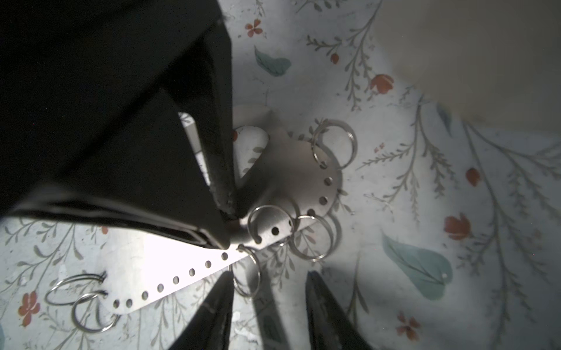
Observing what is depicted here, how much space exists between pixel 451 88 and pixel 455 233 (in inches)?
2.74

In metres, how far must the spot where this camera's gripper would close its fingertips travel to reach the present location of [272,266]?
0.01

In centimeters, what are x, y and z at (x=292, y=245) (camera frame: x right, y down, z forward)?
(1.2, 3.8, 10.6)

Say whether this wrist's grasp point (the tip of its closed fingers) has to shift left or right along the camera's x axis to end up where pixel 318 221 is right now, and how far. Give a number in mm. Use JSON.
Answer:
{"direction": "right", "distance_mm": 27}

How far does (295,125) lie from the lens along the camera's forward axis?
11.6 cm

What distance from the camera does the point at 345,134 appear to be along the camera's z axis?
110 millimetres

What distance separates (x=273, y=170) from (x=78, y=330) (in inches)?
5.90

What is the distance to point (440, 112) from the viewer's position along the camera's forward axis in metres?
0.10

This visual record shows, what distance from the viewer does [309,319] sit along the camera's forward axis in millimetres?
98

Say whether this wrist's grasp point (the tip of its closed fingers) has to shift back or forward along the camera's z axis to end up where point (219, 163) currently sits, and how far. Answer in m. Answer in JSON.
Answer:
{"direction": "back", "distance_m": 0.019}

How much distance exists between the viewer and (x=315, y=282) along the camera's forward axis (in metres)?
0.09

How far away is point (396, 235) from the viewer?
9.8cm

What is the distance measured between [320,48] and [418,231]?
0.11m

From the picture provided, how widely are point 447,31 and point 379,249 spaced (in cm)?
11.8

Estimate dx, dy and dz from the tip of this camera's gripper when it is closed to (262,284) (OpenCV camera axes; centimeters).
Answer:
(-0.3, 0.7, 1.1)

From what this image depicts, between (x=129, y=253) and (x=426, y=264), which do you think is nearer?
(x=426, y=264)

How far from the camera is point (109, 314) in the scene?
118mm

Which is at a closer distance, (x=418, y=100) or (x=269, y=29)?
(x=418, y=100)

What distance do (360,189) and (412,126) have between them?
0.04 meters

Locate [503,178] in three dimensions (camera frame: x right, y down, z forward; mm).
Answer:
(111, 4, 93)

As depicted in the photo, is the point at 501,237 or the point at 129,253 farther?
the point at 129,253

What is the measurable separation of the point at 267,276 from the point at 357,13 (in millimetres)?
154

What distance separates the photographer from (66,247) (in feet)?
0.43

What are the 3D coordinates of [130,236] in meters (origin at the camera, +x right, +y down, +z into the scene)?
(-0.087, 0.039, 0.123)

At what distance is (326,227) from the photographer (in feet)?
0.34
